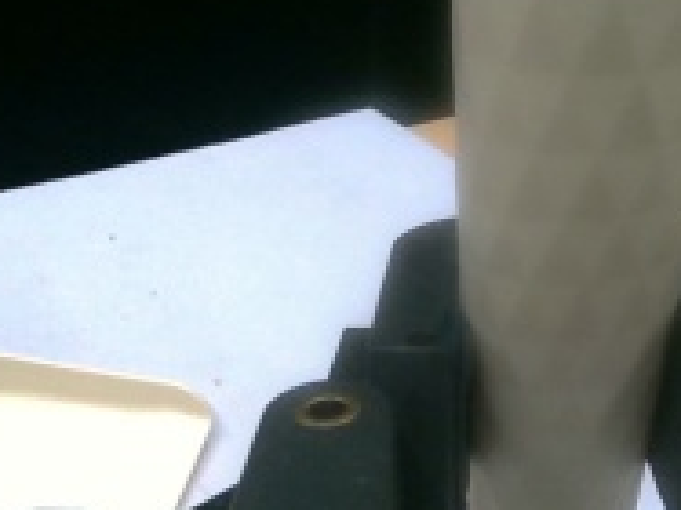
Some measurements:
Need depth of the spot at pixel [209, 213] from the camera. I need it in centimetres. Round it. Around 43 cm
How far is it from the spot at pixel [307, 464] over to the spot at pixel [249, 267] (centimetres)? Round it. Around 33 cm
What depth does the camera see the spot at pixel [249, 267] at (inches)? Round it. Around 15 in
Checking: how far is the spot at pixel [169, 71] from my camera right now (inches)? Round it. Around 44 in
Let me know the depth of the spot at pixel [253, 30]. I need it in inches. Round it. Around 47 in
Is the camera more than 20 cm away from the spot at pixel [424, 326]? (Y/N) N
